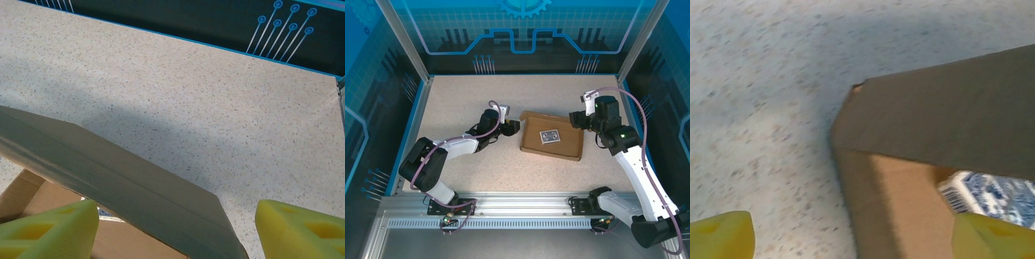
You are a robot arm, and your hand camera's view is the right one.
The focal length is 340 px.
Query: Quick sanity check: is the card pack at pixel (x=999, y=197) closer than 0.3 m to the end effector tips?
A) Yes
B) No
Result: A
